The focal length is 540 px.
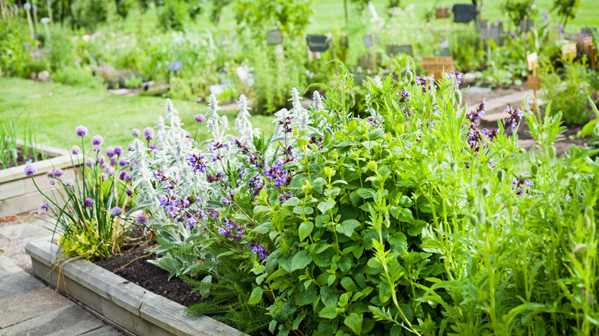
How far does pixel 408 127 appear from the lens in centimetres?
212

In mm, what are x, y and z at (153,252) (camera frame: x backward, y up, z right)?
(-3203, -508, -876)

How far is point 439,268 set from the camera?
185 cm

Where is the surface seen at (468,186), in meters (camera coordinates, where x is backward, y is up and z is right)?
(-1.60, -0.06, 0.50)

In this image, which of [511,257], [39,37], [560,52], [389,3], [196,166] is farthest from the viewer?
[39,37]

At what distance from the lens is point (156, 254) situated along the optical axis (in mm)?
3209

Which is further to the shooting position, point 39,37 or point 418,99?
point 39,37

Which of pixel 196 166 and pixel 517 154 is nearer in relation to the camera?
pixel 517 154

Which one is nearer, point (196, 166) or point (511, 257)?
point (511, 257)

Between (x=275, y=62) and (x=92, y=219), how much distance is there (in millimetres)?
4919

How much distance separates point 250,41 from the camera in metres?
8.52

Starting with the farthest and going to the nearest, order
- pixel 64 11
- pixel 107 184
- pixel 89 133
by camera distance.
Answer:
pixel 64 11 → pixel 89 133 → pixel 107 184

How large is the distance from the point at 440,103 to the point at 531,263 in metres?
0.66

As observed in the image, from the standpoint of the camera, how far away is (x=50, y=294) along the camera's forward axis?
320cm

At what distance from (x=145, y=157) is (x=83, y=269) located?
0.74 m

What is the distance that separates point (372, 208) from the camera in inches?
69.3

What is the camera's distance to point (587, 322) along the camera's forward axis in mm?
1335

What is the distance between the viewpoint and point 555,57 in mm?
7770

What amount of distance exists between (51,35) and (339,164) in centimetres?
1126

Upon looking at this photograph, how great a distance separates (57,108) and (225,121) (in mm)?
6077

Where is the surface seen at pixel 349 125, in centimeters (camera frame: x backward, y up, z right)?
(-205, 16, 19)

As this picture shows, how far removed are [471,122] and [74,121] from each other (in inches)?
242

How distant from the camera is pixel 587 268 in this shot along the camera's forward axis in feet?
4.24
